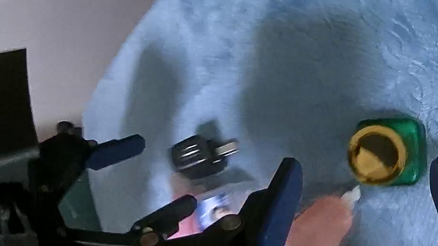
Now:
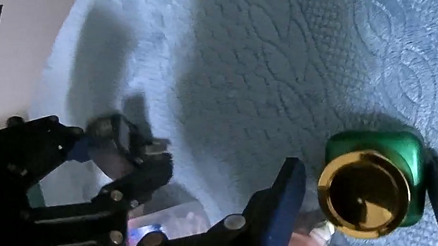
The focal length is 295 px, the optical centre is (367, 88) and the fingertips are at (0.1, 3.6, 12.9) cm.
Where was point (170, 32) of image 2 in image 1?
[236, 52]
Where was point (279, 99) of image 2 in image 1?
[324, 101]
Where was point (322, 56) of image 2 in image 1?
[354, 70]
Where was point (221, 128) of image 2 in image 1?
[279, 123]
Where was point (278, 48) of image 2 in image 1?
[323, 64]
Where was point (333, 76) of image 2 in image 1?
[362, 83]
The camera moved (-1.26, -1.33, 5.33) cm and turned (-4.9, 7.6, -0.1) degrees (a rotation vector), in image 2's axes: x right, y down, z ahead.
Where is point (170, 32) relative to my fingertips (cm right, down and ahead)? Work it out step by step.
Match in image 1: (236, 52)
Lens distortion: too large to triangulate
Depth by eye ≈ 15.0 cm
Right of the camera ≈ -12.2 cm
Down from the camera ≈ -3.5 cm
Offset = (right, down, depth) - fingertips = (-12.2, -3.5, 15.0) - (0.1, 3.6, 12.9) = (-12.3, -7.1, 2.1) cm
Would the fingertips close on that exact spot? no
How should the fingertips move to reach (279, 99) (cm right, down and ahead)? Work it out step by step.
Match in image 1: (324, 101)
Lens distortion: small
With the camera's turn undone = (324, 101) rotated by (4.9, -7.6, 0.1) degrees = (283, 76)
Parallax in y = 76 - 99 = -23 px
Pixels from centre = 76 - 88 = -12 px
Depth = (focal length * move down - pixels from centre * move ahead) / parallax = (295 * (-1.33) - (-12) * 5.33) / (-23) = (-392.35 - (-63.96)) / (-23) = -328.39 / (-23) = 14.3 cm
Right of the camera = (x - centre x) * depth / focal length = (279 - 367) * 14.3 / 295 = -4.3 cm
Down from the camera = (y - centre y) * depth / focal length = (99 - 88) * 14.3 / 295 = 0.5 cm
Offset = (right, down, depth) - fingertips = (-4.3, 0.5, 14.3) - (0.1, 3.6, 12.9) = (-4.4, -3.1, 1.4) cm
Would the fingertips close on that exact spot? no
